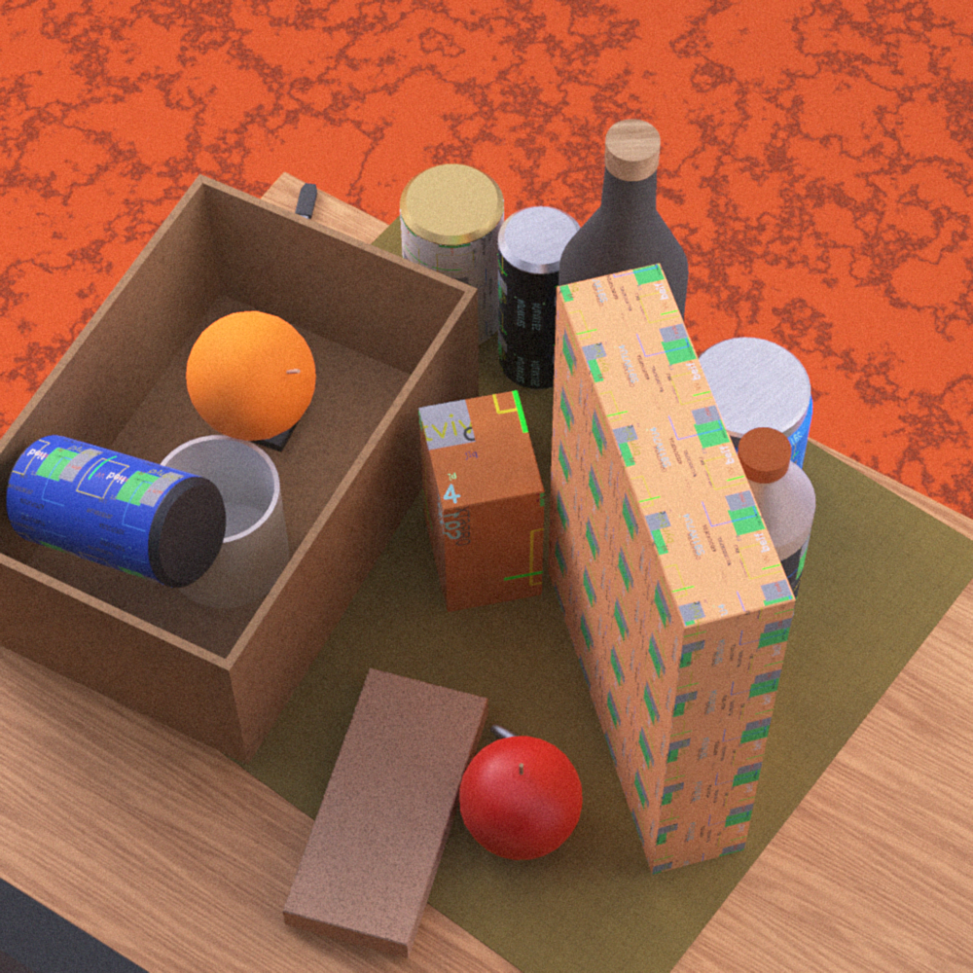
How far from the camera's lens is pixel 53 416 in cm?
148.1

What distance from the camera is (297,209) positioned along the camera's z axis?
1.680 metres

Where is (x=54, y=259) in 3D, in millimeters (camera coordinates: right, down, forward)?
(-504, -265, 2834)

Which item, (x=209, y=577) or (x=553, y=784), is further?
(x=209, y=577)

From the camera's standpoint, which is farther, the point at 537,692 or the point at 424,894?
the point at 537,692

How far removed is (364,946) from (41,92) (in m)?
1.809

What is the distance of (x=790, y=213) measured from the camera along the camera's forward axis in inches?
112.80

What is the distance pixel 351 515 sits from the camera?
1448mm

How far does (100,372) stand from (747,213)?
147.7cm

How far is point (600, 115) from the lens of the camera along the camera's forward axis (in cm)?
294.8

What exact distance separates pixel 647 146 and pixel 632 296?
3.93 inches

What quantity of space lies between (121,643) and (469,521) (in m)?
0.215

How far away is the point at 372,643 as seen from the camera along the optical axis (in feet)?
4.927

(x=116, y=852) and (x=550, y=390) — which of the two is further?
(x=550, y=390)

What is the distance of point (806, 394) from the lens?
145.4 cm

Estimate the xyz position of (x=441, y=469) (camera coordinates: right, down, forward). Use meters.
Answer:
(-0.027, -0.010, 1.425)

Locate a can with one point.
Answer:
(530, 293)

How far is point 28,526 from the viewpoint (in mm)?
1431
